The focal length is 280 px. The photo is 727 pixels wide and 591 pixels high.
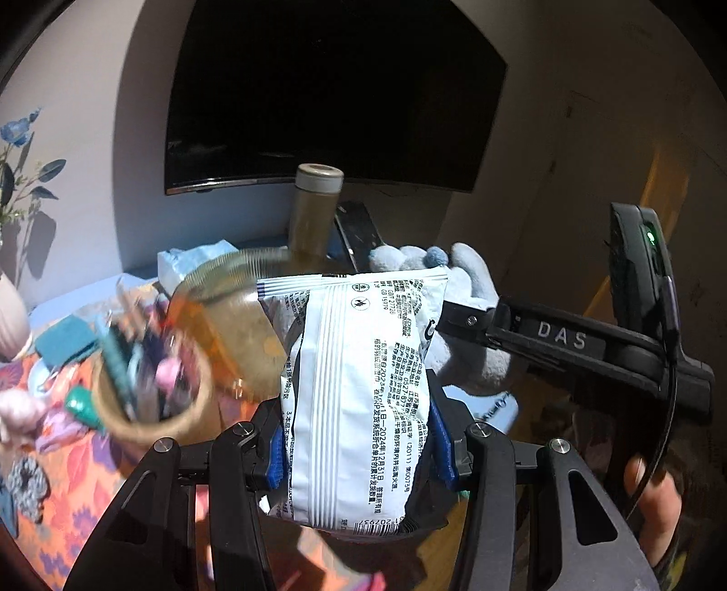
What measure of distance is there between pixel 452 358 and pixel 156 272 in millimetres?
499

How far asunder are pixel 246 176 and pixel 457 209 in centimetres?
104.1

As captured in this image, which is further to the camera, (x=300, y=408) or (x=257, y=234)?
(x=257, y=234)

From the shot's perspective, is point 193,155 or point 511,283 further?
point 511,283

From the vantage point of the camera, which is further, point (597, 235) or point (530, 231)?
point (530, 231)

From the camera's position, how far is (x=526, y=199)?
6.026ft

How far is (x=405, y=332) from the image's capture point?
0.342ft

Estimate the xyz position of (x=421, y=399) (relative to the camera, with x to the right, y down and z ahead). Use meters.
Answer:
(0.021, 0.034, 0.094)

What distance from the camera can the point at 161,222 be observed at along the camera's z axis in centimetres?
39.8

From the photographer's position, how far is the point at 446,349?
0.157m

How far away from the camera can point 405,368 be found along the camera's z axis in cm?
9.6

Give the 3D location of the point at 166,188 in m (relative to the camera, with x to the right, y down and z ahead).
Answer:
(-0.271, -0.161, 0.296)

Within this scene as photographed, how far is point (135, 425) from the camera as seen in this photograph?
0.118 m

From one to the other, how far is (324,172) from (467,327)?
1.057 feet

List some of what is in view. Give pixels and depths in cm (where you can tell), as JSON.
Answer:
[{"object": "woven basket", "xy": [155, 396], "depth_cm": 13.6}, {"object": "tan cylinder", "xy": [316, 209], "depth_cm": 40.0}, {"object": "dark TV", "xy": [336, 91], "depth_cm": 38.0}, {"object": "floral cloth", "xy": [68, 491]}, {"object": "larger tan basket", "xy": [227, 328]}, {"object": "white snack bag", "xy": [359, 387], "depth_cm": 8.8}]

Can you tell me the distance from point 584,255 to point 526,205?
2.073ft

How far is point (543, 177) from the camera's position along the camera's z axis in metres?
1.750

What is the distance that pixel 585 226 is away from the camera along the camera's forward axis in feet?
5.233
